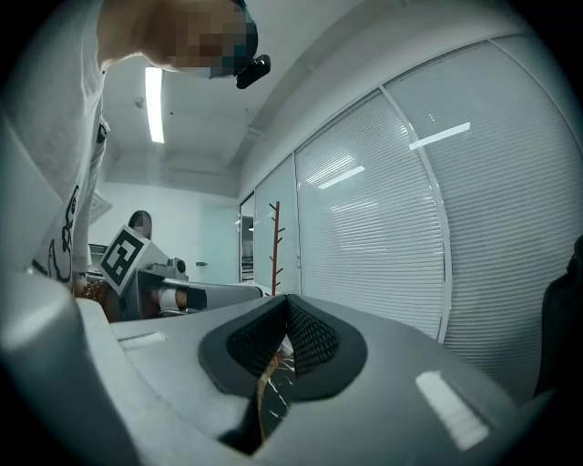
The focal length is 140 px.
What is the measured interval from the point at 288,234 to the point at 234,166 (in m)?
2.914

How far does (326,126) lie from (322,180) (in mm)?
600

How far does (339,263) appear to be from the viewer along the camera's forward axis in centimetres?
101.9

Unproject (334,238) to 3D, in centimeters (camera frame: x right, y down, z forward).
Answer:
(35.3, 6.5, 107.2)

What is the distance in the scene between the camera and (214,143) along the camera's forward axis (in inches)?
99.25

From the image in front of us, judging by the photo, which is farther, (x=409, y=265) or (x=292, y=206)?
(x=292, y=206)

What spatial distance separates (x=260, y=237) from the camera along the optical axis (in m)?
2.159

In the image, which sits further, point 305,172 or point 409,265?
point 305,172

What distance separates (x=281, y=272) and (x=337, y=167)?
4.258 feet

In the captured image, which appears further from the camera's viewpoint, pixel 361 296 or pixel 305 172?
pixel 305 172

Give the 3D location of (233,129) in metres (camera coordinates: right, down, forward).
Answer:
(-1.126, -1.981, 2.243)

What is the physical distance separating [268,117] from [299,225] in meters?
2.264

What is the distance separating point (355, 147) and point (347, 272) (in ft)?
3.192

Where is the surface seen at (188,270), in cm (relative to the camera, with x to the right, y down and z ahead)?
(-217.7, 86.8, 245.7)

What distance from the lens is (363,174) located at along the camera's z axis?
2.930ft

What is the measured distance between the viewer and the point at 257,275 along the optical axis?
219.4 centimetres

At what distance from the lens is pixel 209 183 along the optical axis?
293.8 cm

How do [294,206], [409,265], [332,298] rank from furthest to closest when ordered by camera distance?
1. [294,206]
2. [332,298]
3. [409,265]

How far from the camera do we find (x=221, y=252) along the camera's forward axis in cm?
296.2

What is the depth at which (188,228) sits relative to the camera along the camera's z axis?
258.5cm

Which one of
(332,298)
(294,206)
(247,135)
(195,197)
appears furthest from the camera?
(195,197)

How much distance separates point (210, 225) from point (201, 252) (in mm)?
649

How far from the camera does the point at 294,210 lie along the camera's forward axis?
151.1 cm
